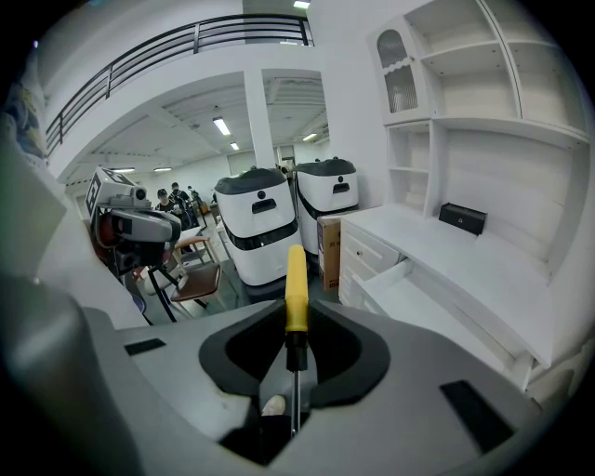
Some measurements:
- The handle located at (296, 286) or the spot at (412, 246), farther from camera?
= spot at (412, 246)
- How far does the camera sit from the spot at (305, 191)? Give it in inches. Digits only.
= 45.7
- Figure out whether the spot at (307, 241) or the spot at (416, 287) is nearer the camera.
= spot at (416, 287)
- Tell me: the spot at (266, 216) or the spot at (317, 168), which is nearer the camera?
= spot at (266, 216)
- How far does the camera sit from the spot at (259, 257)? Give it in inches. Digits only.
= 37.4
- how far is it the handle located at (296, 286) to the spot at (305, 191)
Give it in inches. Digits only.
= 44.2
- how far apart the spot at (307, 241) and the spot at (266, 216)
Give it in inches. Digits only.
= 21.9
